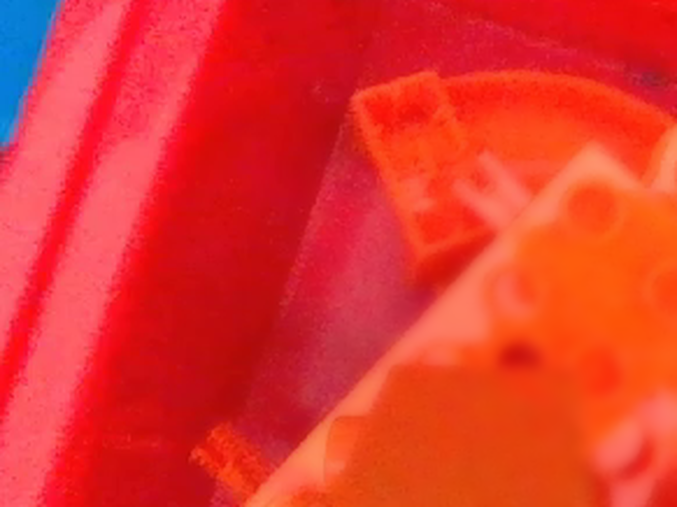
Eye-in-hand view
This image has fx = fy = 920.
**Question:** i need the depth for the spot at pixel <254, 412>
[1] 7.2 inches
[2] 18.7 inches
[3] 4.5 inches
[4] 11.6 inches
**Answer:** [1]

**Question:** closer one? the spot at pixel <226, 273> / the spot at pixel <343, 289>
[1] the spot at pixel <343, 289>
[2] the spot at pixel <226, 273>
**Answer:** [2]

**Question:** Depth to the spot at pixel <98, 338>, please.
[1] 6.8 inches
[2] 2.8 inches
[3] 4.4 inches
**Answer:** [3]

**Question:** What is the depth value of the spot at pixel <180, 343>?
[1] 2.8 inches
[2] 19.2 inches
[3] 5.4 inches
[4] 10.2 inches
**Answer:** [3]

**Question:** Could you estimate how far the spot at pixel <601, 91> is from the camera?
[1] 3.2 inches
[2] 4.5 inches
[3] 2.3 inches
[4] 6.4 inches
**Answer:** [4]

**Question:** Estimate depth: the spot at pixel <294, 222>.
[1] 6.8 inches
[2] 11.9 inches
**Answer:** [1]

